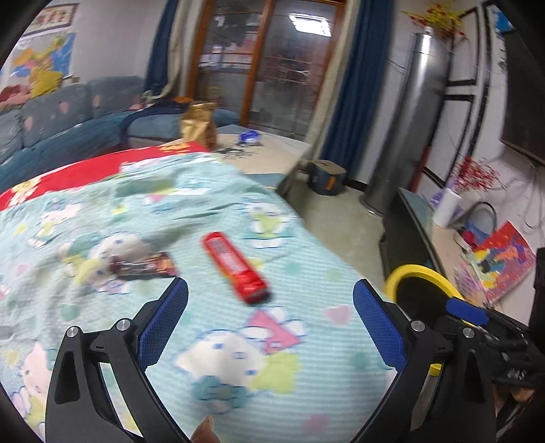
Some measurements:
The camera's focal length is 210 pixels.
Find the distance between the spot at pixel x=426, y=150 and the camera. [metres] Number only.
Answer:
1.424
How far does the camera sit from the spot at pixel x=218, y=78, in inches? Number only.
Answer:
82.9
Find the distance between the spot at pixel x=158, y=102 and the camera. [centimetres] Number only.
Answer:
185.2
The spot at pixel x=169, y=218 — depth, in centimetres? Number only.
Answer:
25.1
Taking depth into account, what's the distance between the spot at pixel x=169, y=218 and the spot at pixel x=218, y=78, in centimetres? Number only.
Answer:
264.4
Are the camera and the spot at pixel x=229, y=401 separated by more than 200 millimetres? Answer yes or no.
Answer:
No
